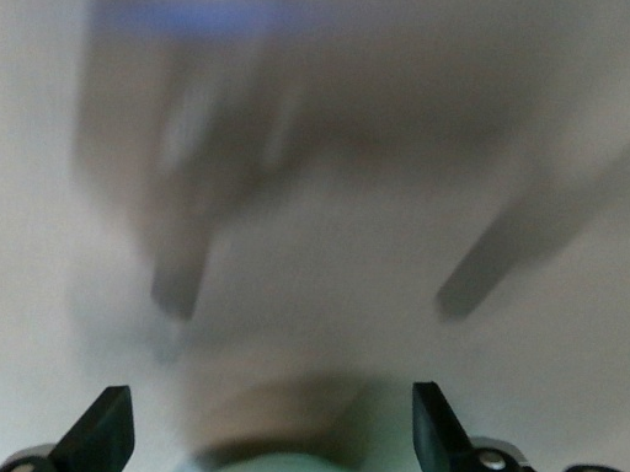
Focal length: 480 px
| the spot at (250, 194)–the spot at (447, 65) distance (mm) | 58 |
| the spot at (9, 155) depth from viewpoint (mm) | 118 |
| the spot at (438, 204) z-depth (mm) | 130 |
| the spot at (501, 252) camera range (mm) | 141 |
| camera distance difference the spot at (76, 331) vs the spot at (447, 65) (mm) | 60 |
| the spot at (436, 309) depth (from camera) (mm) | 158 |
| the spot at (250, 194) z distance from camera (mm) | 127 |
